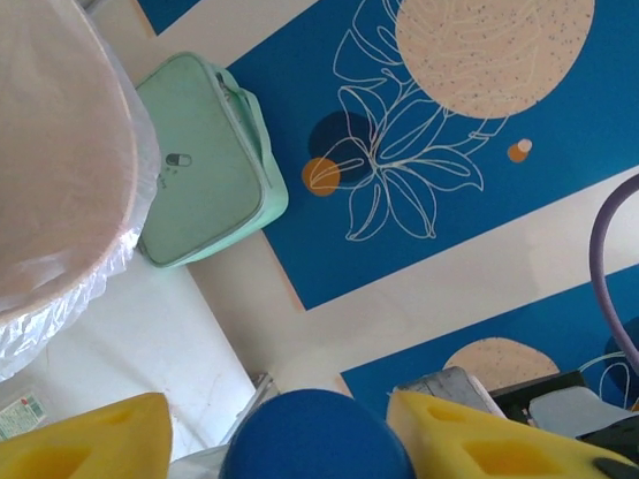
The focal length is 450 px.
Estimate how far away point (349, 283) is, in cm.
74.1
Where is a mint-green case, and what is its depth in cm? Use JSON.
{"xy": [222, 190], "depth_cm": 61.0}
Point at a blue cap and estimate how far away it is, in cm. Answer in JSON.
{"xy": [312, 460], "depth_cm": 7.1}
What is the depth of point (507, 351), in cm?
68.5
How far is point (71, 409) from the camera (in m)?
0.477
